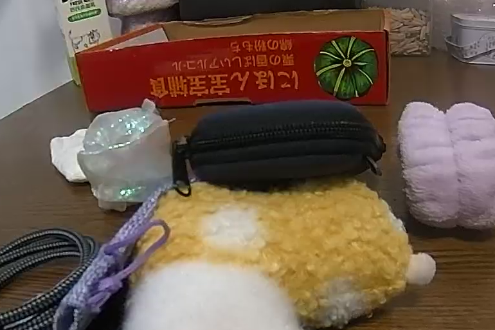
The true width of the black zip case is 32 millimeters.
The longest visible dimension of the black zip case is 77 millimeters.
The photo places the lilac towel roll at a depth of 198 millimeters.
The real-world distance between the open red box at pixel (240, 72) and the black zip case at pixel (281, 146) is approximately 298 millimeters.
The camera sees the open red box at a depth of 437 millimeters.
